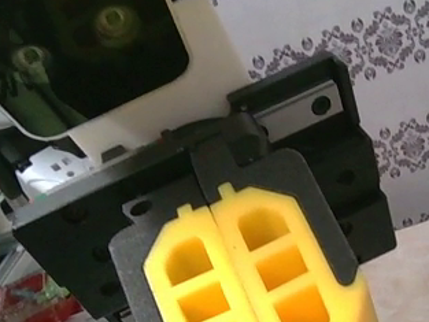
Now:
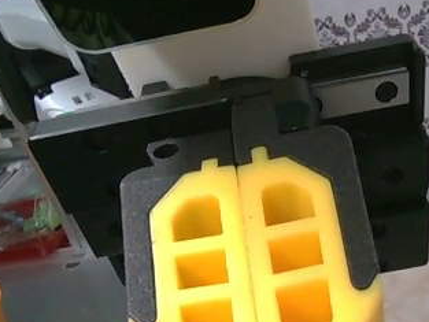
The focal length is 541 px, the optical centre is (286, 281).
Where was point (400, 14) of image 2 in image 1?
[354, 29]
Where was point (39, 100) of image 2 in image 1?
[21, 174]
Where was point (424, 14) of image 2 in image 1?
[377, 24]
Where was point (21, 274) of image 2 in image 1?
out of view
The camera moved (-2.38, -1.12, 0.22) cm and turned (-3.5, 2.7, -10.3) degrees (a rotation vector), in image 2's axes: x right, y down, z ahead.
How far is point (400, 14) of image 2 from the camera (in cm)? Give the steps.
In image 1: (354, 29)
Lens distortion: small
Without the rotation = (354, 29) rotated by (3.5, -2.7, 10.3) degrees = (378, 4)
Parallax in x = 378 - 400 = -22 px
Pixels from centre = 378 - 286 = 92 px
Depth = (focal length × move right - pixels from centre × move ahead) / parallax = (541 × (-2.38) - 92 × 0.22) / (-22) = (-1287.58 - 20.24) / (-22) = -1307.82 / (-22) = 59.4 cm
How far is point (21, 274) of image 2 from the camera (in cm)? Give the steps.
In image 1: out of view, so can't triangulate
Depth ≈ 71.9 cm
